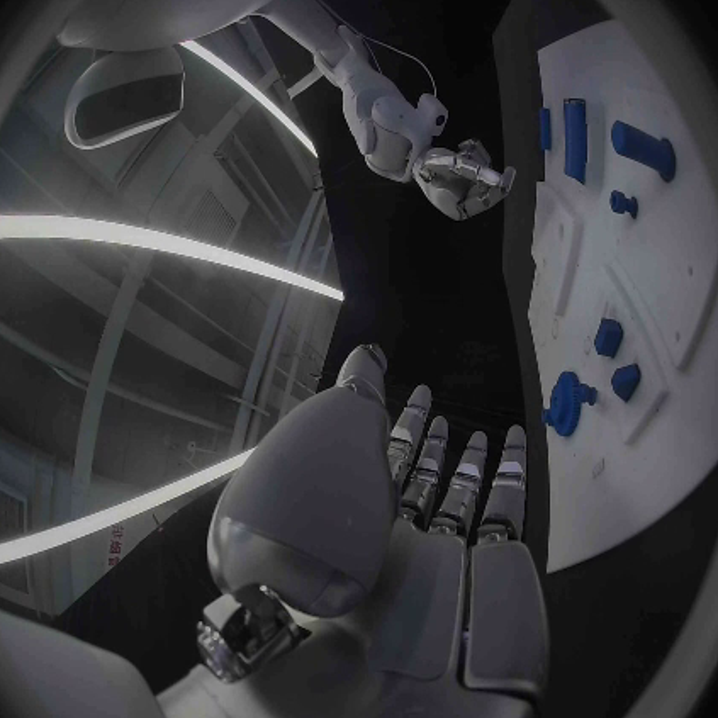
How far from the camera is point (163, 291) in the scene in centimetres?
158.6

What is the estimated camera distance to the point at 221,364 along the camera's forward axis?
1998mm

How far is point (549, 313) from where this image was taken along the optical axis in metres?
0.251

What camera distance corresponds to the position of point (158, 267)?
4.973 ft

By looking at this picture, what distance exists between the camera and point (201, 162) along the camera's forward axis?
1.674 m

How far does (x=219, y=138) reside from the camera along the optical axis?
1750 millimetres

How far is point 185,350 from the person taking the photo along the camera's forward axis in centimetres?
169.8

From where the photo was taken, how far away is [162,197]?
1453 millimetres

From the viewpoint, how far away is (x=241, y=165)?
6.895 feet
